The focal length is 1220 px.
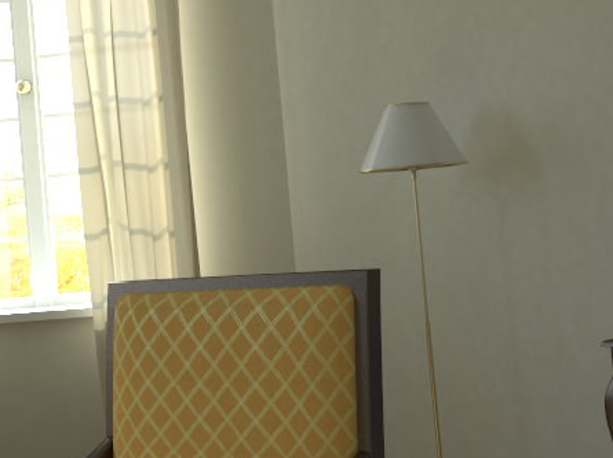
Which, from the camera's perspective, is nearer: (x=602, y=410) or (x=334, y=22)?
(x=602, y=410)

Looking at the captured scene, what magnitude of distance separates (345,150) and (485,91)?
0.80 m

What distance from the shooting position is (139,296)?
2.55m

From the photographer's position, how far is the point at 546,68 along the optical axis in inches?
167

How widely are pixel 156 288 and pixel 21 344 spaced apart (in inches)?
124

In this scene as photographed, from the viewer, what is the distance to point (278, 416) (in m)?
2.29

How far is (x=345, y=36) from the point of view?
5.01 metres

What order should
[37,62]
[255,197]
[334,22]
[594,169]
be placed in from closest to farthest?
[594,169]
[334,22]
[255,197]
[37,62]

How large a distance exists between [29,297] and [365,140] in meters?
1.91

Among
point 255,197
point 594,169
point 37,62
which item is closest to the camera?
point 594,169

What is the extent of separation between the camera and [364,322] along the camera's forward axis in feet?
7.33

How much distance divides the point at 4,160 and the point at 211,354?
146 inches

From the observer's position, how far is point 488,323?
14.9 ft

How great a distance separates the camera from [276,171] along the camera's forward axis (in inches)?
212

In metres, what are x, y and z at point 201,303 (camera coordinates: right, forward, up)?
(-0.21, 2.43, -0.15)

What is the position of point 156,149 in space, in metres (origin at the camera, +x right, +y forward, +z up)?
(-0.65, 5.25, 0.35)

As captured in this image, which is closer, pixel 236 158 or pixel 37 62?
pixel 236 158

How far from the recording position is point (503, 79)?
4.38m

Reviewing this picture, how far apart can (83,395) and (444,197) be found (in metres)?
1.94

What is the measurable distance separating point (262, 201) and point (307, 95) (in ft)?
1.71

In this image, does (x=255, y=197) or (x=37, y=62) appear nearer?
(x=255, y=197)

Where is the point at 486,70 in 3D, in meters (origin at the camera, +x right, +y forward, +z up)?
(0.65, 4.44, 0.57)

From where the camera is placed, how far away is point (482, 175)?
450cm
